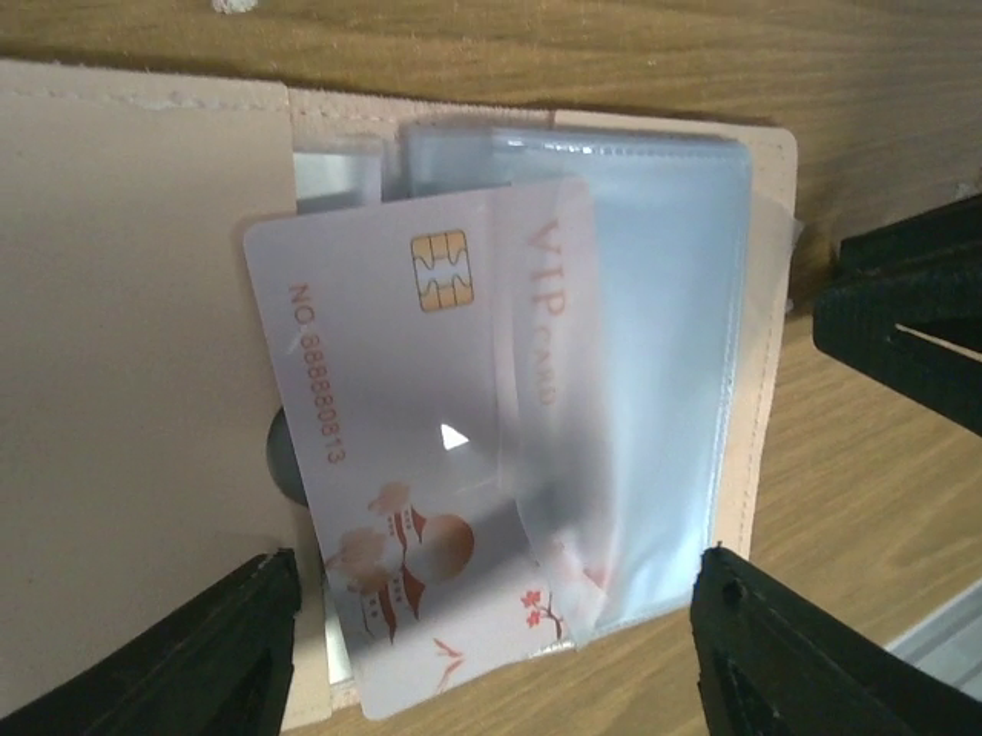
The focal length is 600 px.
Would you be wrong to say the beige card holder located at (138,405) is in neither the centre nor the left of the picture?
Yes

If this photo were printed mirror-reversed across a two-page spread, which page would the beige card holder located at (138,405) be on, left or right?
Right

